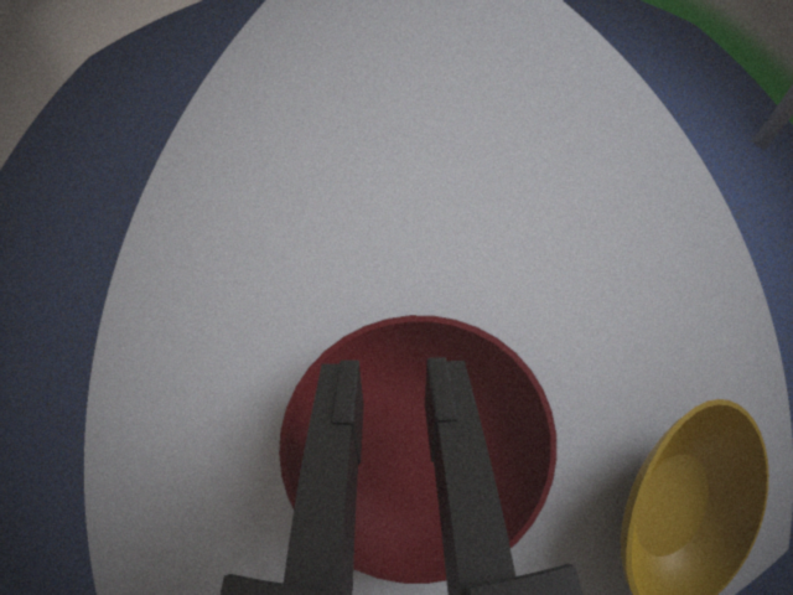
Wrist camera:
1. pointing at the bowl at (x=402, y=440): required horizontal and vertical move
0.004 metres to the right, 0.044 metres down.
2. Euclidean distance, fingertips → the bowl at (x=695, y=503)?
0.194 metres.
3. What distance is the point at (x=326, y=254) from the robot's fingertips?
0.098 metres.
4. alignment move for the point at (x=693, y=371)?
0.184 metres to the right, 0.029 metres down.
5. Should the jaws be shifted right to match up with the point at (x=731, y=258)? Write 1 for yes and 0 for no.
1
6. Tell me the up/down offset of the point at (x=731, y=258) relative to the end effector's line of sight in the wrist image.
0.022 metres up.
